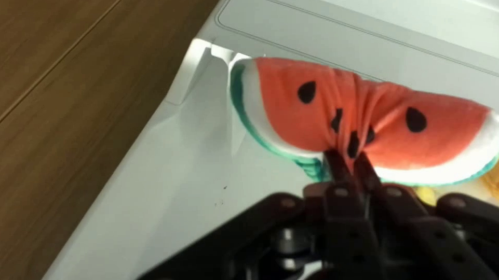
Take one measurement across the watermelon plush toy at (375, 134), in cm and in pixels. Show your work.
Physical size ≈ 11.6 cm
Endpoints: (233, 101), (494, 163)
Apparent size = √((494 - 233)² + (163 - 101)²) = 268 px
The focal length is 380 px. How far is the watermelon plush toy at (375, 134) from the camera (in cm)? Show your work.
Depth = focal length · physical size / apparent size = 380 · 11.6 / 268 = 16.4 cm
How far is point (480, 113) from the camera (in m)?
0.165
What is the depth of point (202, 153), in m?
0.411
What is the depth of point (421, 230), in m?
0.099
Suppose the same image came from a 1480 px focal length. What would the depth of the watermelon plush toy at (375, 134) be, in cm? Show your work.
Depth = focal length · physical size / apparent size = 1480 · 11.6 / 268 = 64.1 cm
